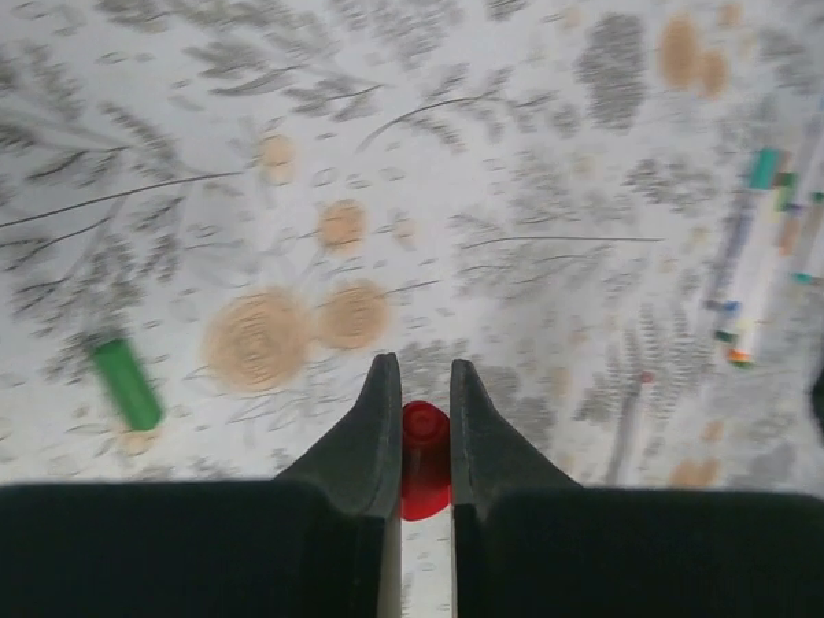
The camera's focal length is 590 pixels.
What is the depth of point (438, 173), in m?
0.257
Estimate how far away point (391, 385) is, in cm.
12.2
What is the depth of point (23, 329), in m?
0.176
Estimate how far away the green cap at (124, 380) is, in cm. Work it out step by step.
Actual size ≈ 3.3 cm
Opposite edges: (106, 343), (150, 431)
Size in pixels = √((150 − 106)² + (431 − 343)²) = 98 px
Depth = focal length × actual size ÷ size in pixels = 590 × 3.3 ÷ 98 = 19.9 cm
